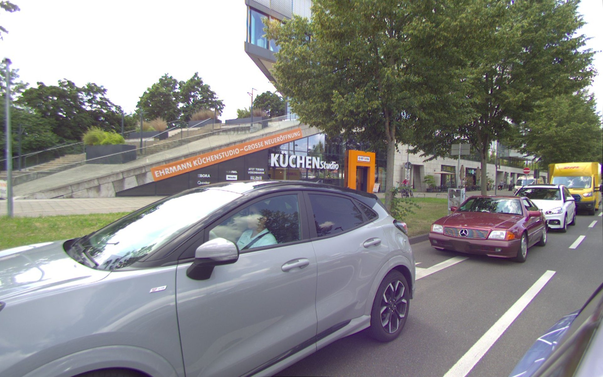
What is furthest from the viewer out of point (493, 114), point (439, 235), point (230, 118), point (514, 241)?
point (230, 118)

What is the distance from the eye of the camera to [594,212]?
16.4 metres

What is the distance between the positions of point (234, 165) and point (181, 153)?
11.7 feet

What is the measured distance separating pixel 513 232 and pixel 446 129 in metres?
11.2

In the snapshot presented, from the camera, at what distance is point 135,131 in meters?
28.0

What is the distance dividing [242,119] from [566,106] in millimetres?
28339

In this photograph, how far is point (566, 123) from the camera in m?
28.6

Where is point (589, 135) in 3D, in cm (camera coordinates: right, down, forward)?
(2675, -437, 2858)

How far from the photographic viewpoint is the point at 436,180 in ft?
131

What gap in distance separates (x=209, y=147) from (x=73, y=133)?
89.3 feet

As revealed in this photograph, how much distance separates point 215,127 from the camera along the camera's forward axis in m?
29.5

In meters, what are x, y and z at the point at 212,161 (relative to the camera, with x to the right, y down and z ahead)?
(-5.64, -1.53, 20.79)

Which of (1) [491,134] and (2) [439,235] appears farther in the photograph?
(1) [491,134]

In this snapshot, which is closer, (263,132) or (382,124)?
(382,124)

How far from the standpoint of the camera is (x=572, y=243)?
822 centimetres

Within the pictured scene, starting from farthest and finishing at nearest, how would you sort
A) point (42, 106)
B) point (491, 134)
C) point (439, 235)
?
point (42, 106), point (491, 134), point (439, 235)

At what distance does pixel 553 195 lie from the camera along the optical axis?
38.7ft

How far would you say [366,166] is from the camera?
104 ft

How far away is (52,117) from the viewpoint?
37.7 meters

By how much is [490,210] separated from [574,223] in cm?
829

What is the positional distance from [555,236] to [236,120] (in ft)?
76.6

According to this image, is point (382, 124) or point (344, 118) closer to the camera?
point (344, 118)

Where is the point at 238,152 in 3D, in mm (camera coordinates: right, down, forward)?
(-4152, -2221, 21971)
